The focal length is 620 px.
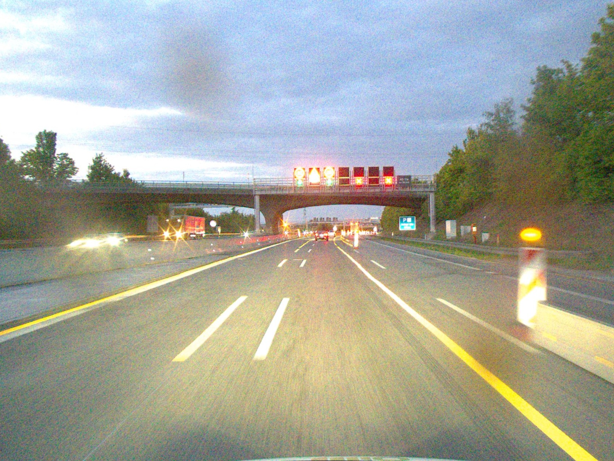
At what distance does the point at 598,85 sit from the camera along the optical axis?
42056 millimetres

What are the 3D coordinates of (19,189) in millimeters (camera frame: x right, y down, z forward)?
(-35629, -4903, 78159)

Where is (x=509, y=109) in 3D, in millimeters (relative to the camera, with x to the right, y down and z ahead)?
(23798, -13601, 72130)

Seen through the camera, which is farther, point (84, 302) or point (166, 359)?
point (84, 302)

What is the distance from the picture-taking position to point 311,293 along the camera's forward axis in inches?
597

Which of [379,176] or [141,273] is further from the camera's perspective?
[379,176]

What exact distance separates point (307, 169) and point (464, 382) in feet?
228

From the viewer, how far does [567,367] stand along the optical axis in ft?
22.8

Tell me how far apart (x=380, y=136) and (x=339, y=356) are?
226 ft

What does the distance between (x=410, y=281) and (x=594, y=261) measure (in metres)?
9.61

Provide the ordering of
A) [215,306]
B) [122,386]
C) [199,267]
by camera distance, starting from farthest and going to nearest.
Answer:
1. [199,267]
2. [215,306]
3. [122,386]

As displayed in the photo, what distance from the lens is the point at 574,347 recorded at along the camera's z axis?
23.7 feet

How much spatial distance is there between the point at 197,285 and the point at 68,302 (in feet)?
17.4

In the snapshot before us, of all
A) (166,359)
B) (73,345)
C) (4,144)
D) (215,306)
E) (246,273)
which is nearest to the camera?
(166,359)

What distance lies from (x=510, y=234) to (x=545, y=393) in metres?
41.6

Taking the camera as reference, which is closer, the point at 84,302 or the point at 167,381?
the point at 167,381

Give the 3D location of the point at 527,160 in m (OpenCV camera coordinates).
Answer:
(21.92, -6.66, 61.03)

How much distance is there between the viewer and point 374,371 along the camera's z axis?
6.76 metres

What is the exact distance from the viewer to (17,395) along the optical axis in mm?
5758

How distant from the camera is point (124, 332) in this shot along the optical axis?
30.1 feet

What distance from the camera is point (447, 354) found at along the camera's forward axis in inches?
301

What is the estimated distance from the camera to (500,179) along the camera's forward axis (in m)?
57.6

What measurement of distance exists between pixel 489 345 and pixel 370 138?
2659 inches
